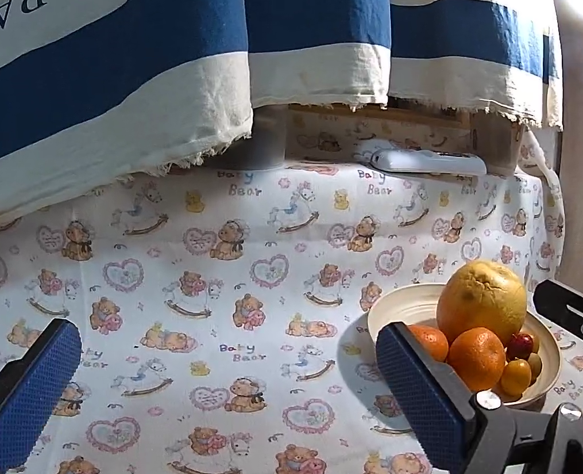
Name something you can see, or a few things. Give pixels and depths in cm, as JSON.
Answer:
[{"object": "Baby Bear tablecloth", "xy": [169, 296], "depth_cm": 29.9}]

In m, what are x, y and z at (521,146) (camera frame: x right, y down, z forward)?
(0.374, -0.133, 0.461)

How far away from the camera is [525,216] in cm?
41.9

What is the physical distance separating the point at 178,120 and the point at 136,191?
0.394 ft

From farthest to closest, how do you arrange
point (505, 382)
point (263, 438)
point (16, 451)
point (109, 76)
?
point (505, 382) > point (263, 438) > point (109, 76) > point (16, 451)

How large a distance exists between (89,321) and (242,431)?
0.565ft

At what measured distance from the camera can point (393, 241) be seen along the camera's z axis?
36.1cm

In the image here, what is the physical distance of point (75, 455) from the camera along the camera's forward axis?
0.509ft

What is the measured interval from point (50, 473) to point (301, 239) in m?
0.275

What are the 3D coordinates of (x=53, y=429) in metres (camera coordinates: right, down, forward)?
(-0.149, 0.132, 0.167)

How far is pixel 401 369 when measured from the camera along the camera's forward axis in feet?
0.314

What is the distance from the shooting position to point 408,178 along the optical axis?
0.345m

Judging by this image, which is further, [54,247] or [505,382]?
[54,247]

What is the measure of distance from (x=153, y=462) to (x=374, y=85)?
29.8 cm

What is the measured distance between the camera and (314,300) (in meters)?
0.346

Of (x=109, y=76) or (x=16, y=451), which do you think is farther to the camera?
(x=109, y=76)

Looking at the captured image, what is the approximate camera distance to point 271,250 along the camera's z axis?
318mm

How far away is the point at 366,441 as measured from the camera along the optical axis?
0.202 meters
